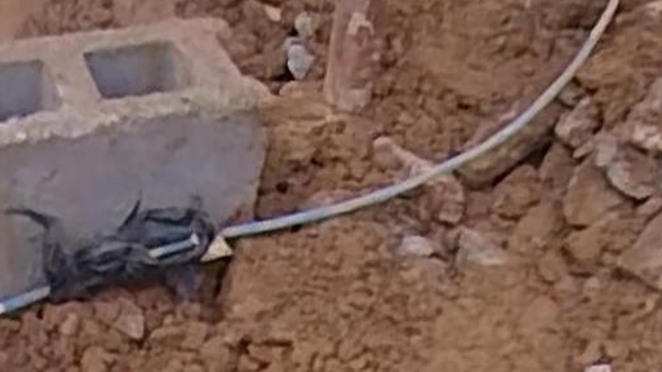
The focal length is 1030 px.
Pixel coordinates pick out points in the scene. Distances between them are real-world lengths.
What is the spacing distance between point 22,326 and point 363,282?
0.894ft

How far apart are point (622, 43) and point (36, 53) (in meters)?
0.494

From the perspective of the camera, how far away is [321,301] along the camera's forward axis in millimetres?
788

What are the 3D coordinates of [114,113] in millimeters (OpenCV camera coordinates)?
(-160, -54, 756)

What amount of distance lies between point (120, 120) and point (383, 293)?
0.781ft

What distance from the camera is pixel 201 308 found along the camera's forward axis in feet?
2.828

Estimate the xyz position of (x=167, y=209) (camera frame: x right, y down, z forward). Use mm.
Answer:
(-135, 20, 842)

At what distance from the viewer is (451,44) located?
1077 millimetres

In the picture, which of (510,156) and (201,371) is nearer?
(201,371)

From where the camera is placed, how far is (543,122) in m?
0.919

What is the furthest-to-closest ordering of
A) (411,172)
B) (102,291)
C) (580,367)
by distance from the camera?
(411,172) > (102,291) > (580,367)

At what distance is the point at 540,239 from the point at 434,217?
94mm

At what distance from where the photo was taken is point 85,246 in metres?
0.790

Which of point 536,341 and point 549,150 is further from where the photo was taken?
point 549,150

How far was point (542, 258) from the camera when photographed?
0.849 meters

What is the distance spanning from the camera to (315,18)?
115.3 cm

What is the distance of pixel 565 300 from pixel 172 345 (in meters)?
0.309

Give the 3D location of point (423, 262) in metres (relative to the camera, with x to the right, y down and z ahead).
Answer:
(0.077, 0.064, 0.861)

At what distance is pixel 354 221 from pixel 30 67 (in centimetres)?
28.2

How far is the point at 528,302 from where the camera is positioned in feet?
2.676

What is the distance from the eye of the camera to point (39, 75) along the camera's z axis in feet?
2.562

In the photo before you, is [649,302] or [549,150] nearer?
[649,302]

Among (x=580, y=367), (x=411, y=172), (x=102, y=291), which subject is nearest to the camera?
(x=580, y=367)
